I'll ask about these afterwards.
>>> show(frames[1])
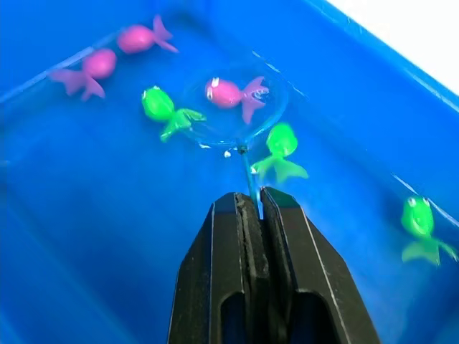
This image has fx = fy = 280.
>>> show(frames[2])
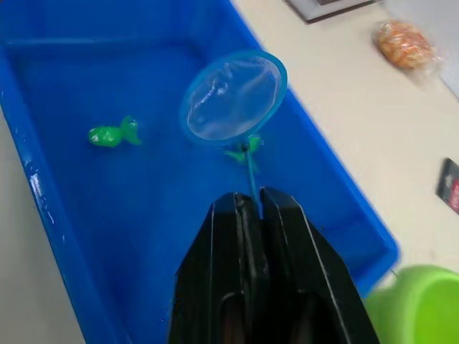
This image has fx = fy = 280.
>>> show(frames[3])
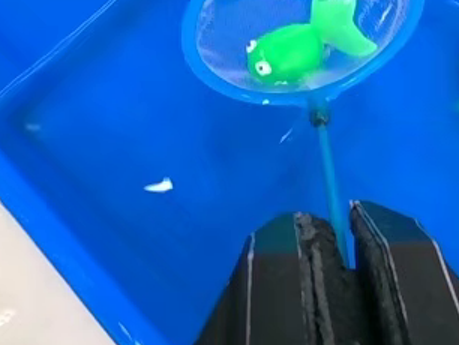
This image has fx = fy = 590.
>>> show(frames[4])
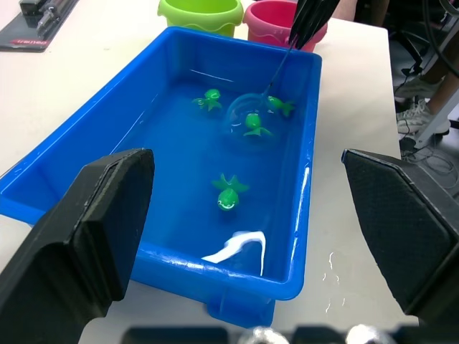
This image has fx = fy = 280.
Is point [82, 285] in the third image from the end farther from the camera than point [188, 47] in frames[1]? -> no
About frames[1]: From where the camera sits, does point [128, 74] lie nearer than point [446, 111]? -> no
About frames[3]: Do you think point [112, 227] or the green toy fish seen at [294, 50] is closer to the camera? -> the green toy fish seen at [294, 50]
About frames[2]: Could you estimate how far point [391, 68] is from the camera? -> 0.447 m
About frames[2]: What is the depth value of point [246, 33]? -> 0.224 m
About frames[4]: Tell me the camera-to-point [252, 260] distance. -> 0.221 m
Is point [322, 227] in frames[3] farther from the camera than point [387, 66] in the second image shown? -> no
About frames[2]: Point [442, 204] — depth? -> 0.339 m
